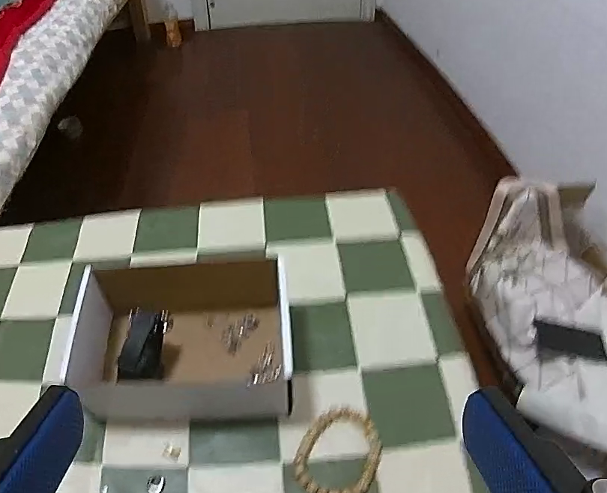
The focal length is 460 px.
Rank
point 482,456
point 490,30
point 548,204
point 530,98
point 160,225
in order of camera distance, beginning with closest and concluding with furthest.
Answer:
point 482,456 → point 160,225 → point 548,204 → point 530,98 → point 490,30

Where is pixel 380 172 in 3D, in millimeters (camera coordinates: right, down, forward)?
(226, -216, 1337)

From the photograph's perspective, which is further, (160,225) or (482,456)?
(160,225)

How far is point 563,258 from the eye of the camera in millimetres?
838

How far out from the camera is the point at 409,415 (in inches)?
14.78

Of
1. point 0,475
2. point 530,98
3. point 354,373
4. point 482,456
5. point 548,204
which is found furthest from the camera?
point 530,98

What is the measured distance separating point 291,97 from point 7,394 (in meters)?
1.47

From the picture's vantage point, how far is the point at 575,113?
912 mm

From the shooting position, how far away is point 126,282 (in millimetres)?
410

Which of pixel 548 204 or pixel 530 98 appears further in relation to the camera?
pixel 530 98

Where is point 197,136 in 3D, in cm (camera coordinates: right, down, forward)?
(-34.5, -36.2, 146.5)

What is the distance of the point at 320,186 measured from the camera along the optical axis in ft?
4.21

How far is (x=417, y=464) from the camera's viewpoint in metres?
0.34

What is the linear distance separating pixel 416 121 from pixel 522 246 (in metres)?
0.84

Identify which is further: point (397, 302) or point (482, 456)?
point (397, 302)

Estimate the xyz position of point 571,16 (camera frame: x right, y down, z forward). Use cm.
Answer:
(62.6, -53.1, 84.1)

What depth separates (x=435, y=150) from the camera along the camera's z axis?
4.678 ft

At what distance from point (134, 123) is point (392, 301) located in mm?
1362

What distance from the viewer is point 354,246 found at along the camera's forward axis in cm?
51.3

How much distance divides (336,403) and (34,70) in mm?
966

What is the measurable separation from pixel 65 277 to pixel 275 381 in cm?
29.8

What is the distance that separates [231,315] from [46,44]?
0.97 m

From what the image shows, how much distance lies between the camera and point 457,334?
43.6 cm
